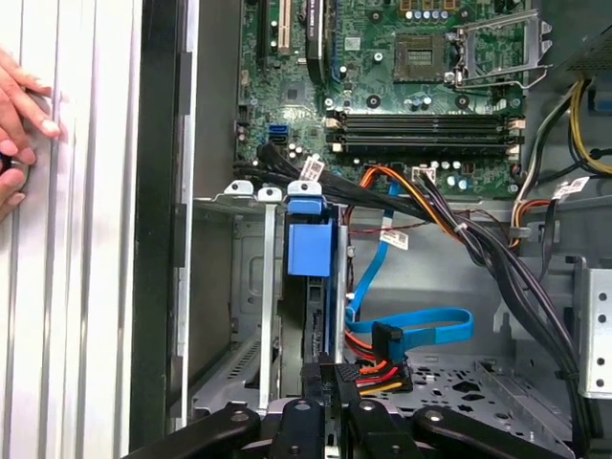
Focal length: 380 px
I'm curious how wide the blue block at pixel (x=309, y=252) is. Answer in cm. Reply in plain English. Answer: Measured across, the blue block at pixel (x=309, y=252) comes to 2.2 cm.
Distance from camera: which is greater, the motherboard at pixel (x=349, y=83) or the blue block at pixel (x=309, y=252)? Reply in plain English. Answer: In terms of distance to the camera, between the motherboard at pixel (x=349, y=83) and the blue block at pixel (x=309, y=252) the larger belongs to the motherboard.
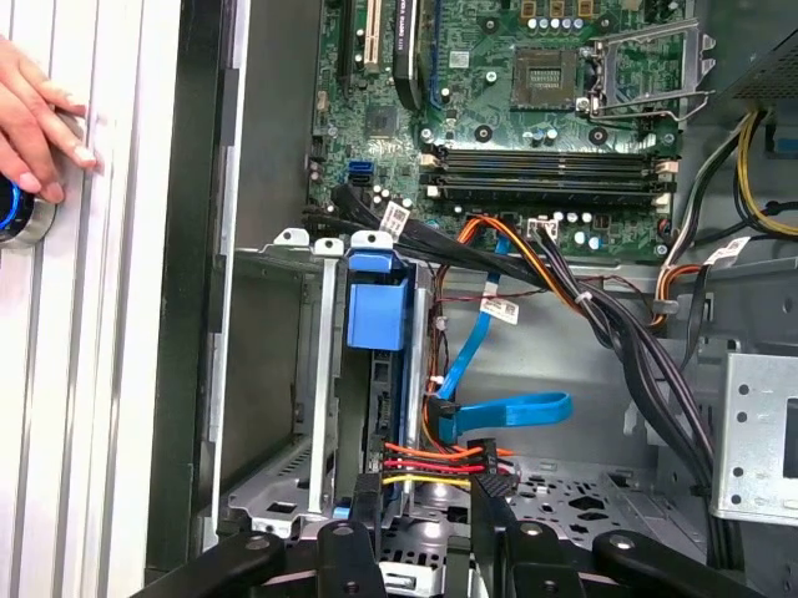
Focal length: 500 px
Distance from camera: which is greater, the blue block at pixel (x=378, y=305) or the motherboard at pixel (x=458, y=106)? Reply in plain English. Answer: In terms of distance to the camera, between the blue block at pixel (x=378, y=305) and the motherboard at pixel (x=458, y=106) the larger belongs to the motherboard.
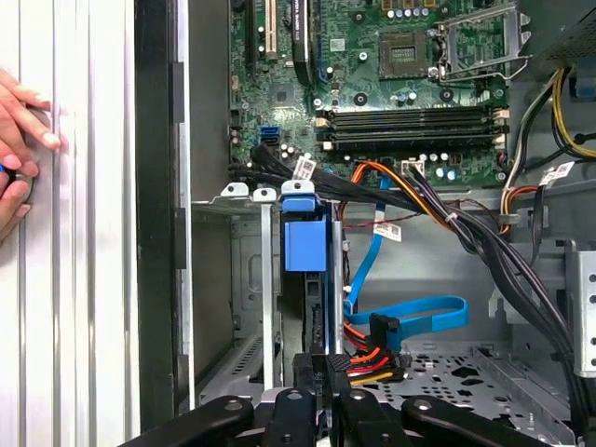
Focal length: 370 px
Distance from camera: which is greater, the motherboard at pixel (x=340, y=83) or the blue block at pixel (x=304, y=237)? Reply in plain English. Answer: In terms of distance to the camera, between the motherboard at pixel (x=340, y=83) and the blue block at pixel (x=304, y=237) the larger belongs to the motherboard.
